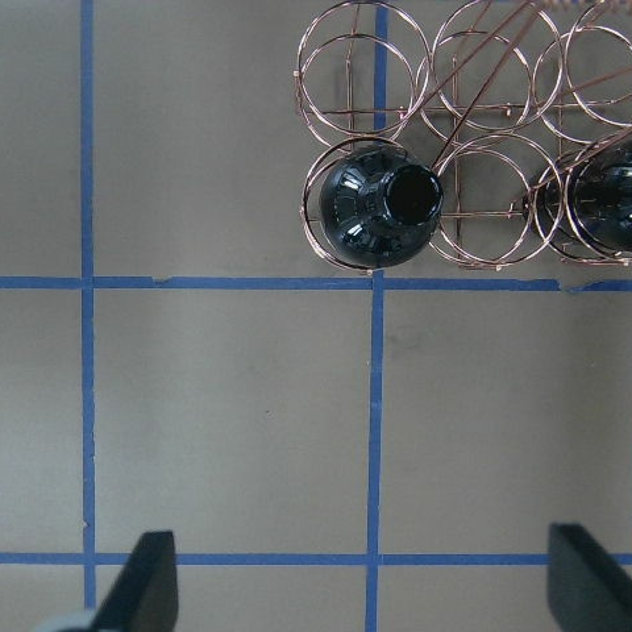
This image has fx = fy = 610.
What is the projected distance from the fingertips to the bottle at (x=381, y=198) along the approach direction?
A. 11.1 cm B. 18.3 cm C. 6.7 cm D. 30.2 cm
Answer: A
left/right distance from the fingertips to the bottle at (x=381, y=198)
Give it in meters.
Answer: 0.017 m right.
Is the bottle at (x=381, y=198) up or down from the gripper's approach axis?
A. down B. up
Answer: B
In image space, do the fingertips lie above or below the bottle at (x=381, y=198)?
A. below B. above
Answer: A
